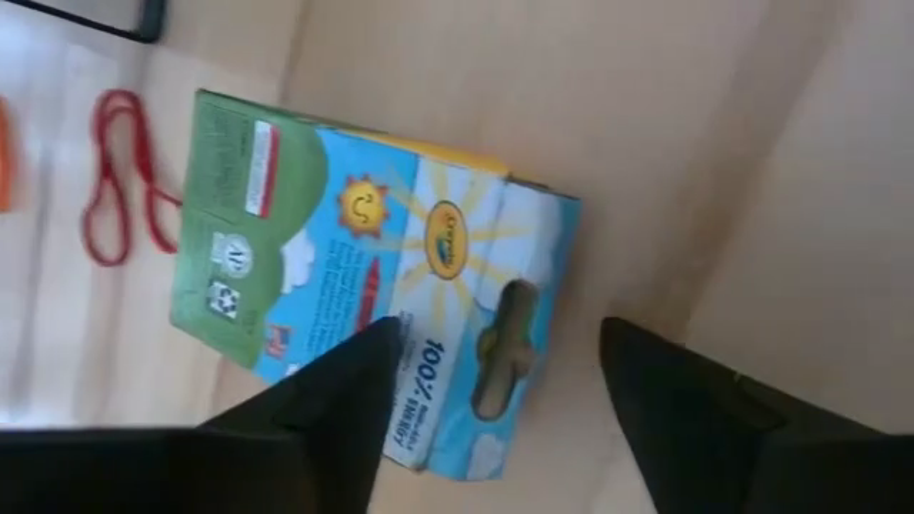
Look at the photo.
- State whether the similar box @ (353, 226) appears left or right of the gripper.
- left
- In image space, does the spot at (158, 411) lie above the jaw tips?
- no
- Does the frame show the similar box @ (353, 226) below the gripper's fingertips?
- no
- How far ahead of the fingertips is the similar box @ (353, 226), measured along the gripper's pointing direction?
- 0.005 meters
